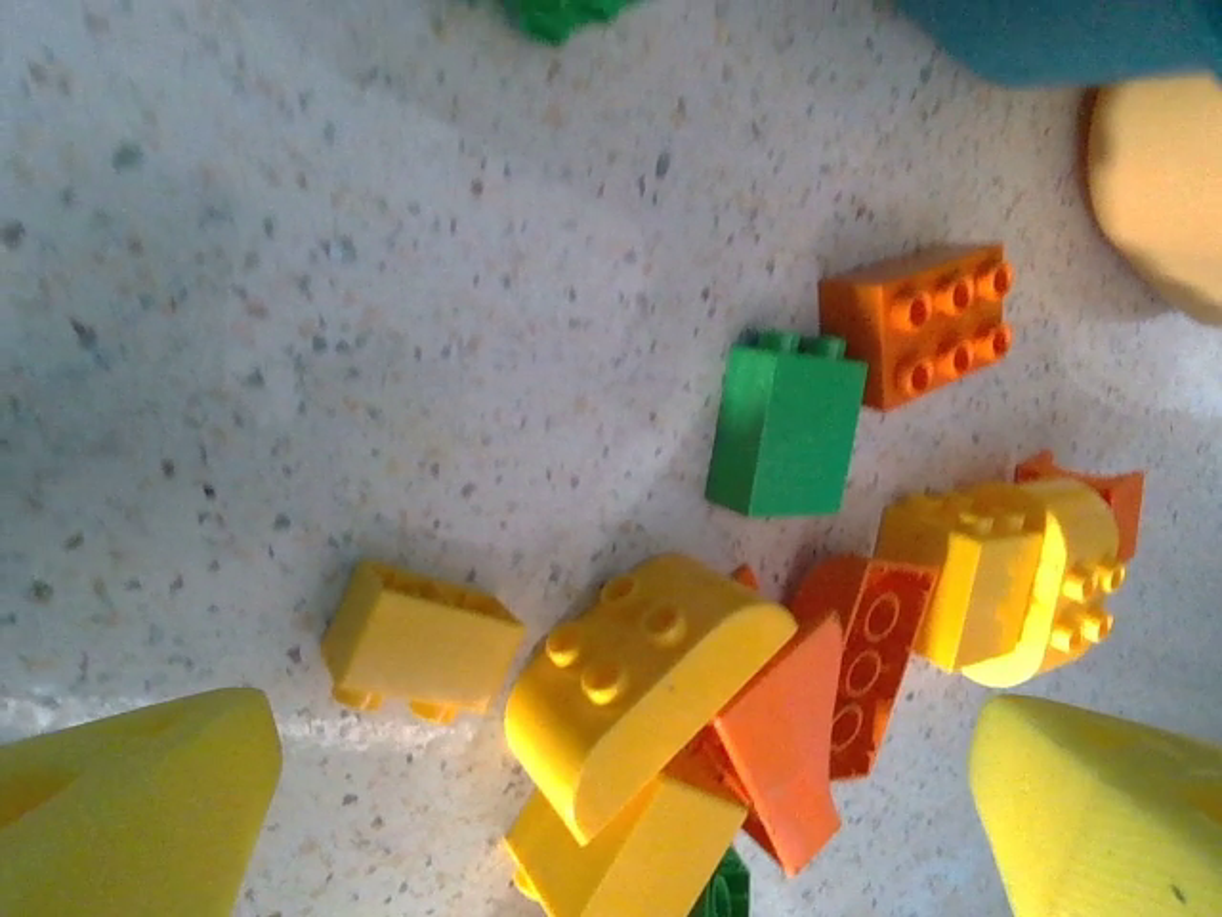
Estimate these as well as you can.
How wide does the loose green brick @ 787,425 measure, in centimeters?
3 centimeters
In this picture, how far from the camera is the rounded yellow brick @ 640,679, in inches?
6 inches
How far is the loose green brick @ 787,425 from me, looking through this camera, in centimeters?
17 centimeters
